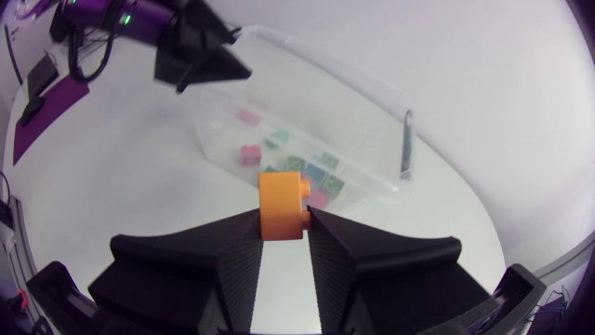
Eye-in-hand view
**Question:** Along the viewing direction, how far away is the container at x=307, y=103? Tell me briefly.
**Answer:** Looks like 351 mm.

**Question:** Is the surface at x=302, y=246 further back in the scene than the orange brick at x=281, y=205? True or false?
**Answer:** True

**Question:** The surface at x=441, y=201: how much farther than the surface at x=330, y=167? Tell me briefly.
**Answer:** 225 mm, approximately.

